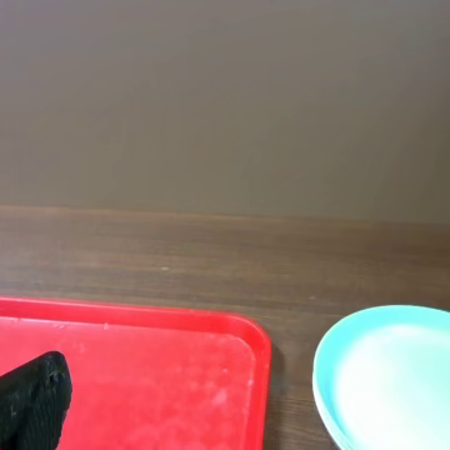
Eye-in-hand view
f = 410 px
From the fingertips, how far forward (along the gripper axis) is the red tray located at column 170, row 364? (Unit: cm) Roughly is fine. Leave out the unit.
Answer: 19
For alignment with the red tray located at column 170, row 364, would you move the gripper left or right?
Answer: left
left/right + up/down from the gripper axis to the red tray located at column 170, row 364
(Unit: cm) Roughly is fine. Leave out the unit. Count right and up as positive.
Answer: -8, -18
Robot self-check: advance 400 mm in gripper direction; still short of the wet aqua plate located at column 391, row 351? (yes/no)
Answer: no
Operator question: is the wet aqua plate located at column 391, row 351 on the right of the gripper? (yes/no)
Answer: yes
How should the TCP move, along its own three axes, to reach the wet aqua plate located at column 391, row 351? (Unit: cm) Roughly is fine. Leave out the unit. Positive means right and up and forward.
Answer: 11, -18, 21
